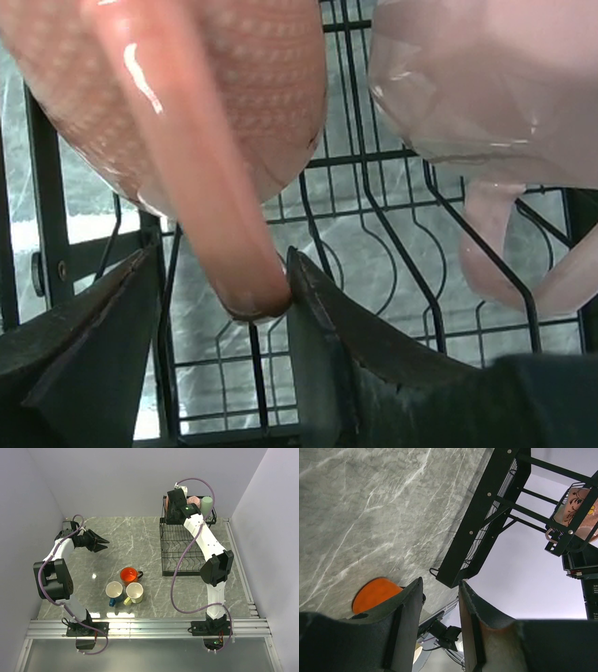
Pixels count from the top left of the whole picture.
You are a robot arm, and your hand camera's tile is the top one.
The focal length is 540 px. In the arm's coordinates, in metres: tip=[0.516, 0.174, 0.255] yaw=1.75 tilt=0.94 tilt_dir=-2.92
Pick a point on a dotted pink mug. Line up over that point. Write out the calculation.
Dotted pink mug: at (200, 24)
Spot straight below the gripper: (218, 264)
Gap right in the image ≈ 0.003 m
Gap up in the image ≈ 0.048 m
Image right, in the arm's axes = (cos(yaw), sin(yaw)) = (cos(1.75), sin(1.75)) = (-0.178, 0.984)
Image up, in the arm's axes = (-sin(yaw), cos(yaw)) = (-0.984, -0.178)
Move = gap right × image right + gap up × image up = 0.003 × (-0.178, 0.984) + 0.048 × (-0.984, -0.178) = (-0.048, -0.006) m
Goal = tip + move = (0.516, 0.174) + (-0.048, -0.006) = (0.468, 0.168) m
Length of the move = √((-0.048)² + (-0.006)²) = 0.048 m
Already lined up (within 0.02 m)? 0.048 ≥ 0.02, so no
